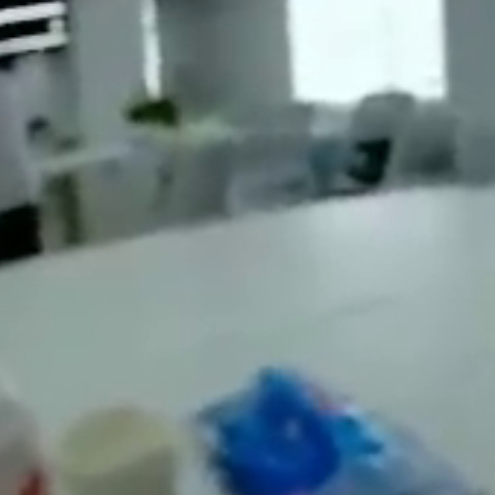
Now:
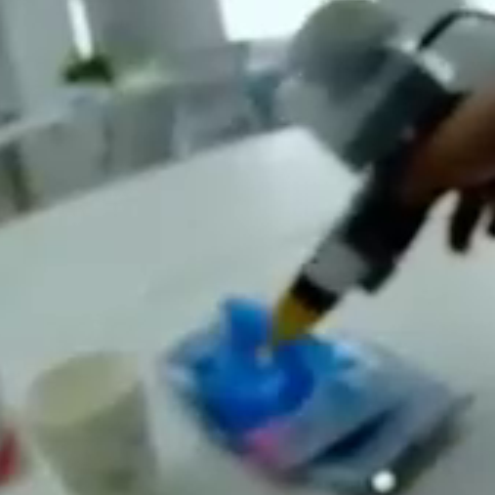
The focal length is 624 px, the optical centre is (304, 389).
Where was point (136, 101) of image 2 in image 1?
[196, 148]
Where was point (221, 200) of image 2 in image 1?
[269, 265]
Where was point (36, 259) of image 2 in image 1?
[81, 296]
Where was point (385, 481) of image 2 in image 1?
out of view
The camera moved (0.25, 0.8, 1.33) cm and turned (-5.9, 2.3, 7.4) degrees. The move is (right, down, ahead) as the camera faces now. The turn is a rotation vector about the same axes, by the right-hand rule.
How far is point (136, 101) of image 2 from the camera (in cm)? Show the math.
Same point in image 1: (196, 148)
Lens distortion: too large to triangulate
Depth by eye ≈ 157.7 cm
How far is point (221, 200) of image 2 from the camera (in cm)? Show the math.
Same point in image 1: (269, 265)
Lens distortion: too large to triangulate
Depth by eye ≈ 86.5 cm
